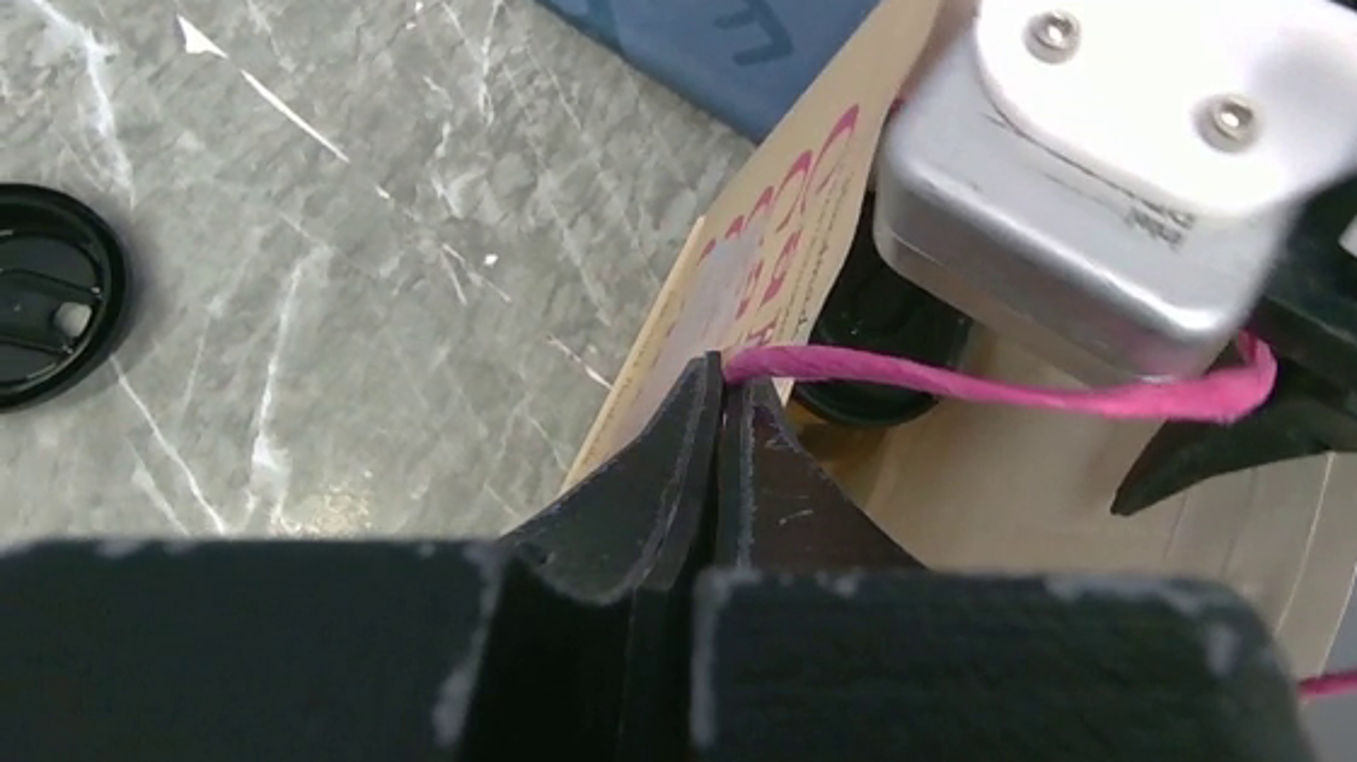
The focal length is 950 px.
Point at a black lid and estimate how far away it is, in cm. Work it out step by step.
Pixel: (61, 257)
Edge pixels: (64, 197), (64, 388)
Size in the image = 388 - 197 = 191 px
Real size ~ 7.5 cm
Distance from the camera = focal length * real size / size in the image = 950 * 7.5 / 191 = 37.3 cm
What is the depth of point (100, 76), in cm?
40.2
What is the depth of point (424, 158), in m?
0.431
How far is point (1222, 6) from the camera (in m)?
0.101
